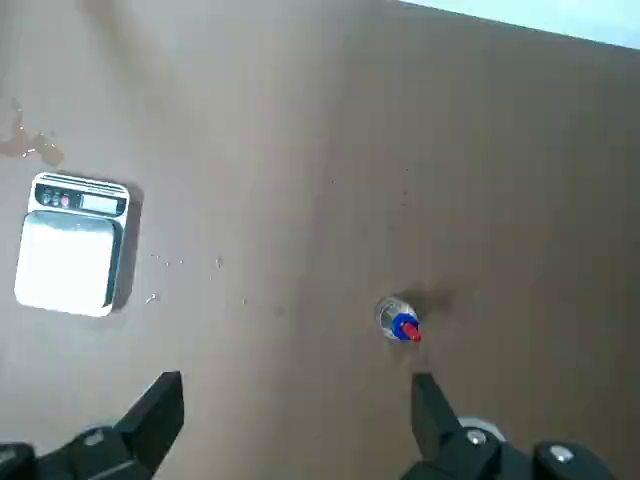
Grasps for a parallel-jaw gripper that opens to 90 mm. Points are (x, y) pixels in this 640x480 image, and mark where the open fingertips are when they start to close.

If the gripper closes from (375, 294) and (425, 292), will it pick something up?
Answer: No

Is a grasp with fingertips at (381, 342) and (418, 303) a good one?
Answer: Yes

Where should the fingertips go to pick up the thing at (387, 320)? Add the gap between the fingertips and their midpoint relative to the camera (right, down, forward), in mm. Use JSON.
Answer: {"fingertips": [[384, 340], [416, 306]], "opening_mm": 65, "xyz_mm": [111, 114, 540]}

